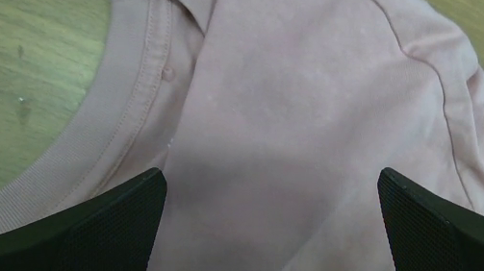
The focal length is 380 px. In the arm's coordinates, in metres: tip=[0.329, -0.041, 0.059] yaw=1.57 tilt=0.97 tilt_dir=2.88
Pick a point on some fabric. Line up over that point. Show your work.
Fabric: pixel (275, 68)
Where the gripper would land: (245, 172)
Gap right in the image ≈ 0.015 m
Gap up in the image ≈ 0.052 m
Image right, in the arm's axes = (cos(yaw), sin(yaw)) = (cos(1.57), sin(1.57)) = (0.001, 1.000)
Image up, in the arm's axes = (-sin(yaw), cos(yaw)) = (-1.000, 0.001)
Move = gap right * image right + gap up * image up = 0.015 * (0.001, 1.000) + 0.052 * (-1.000, 0.001) = (-0.052, 0.015) m
New position = tip + move = (0.329, -0.041) + (-0.052, 0.015) = (0.277, -0.026) m
Length of the move = sqrt((-0.052)^2 + 0.015^2) = 0.054 m
Lined up to begin with (within 0.02 m)? 0.054 >= 0.02, so no
